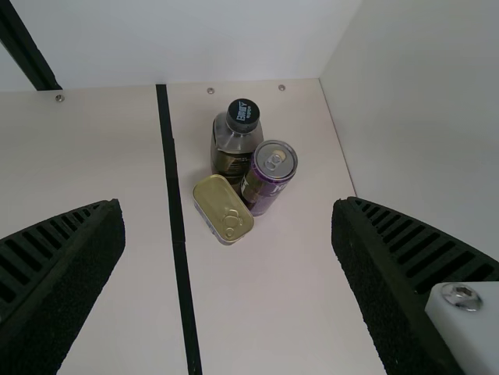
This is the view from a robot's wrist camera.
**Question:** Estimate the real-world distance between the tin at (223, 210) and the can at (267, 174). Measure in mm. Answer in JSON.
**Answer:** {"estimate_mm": 111}

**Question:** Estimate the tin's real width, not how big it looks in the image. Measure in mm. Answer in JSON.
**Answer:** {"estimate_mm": 59}

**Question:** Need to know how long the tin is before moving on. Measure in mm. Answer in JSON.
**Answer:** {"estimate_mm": 101}

